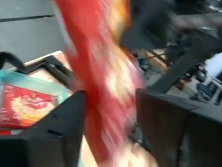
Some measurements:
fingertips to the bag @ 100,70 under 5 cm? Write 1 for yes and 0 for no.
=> 1
